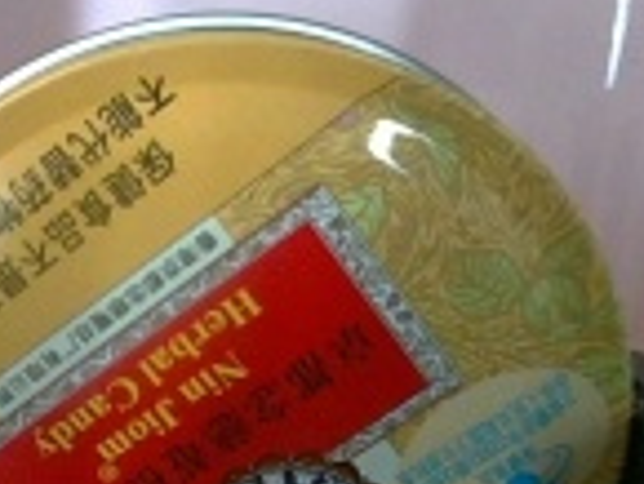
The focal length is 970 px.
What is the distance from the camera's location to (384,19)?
0.613 ft

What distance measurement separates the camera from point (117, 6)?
17.9 cm

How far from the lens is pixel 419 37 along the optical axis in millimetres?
188

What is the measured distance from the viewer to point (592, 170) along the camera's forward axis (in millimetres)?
198

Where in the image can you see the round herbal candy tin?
[219,392]

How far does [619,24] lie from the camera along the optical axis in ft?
0.633
